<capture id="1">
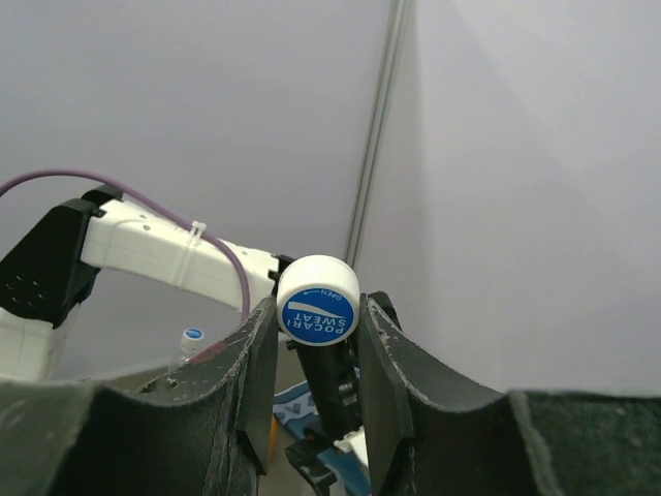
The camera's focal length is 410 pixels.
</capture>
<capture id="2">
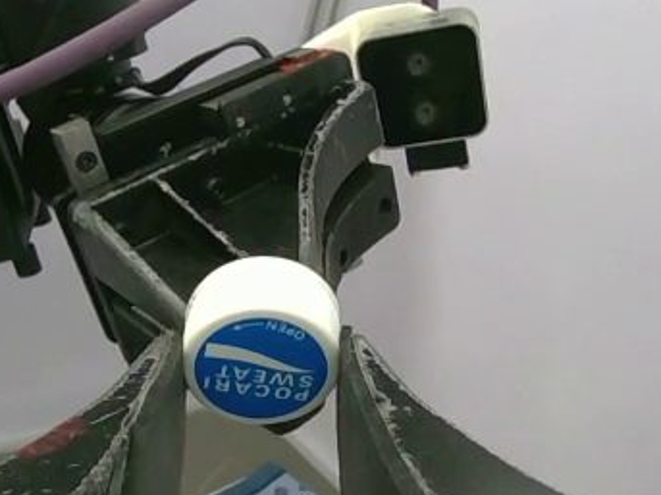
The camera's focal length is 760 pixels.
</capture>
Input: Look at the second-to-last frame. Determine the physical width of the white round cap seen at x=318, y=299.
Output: 2.7 centimeters
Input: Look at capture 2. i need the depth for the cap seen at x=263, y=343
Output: 13.3 centimeters
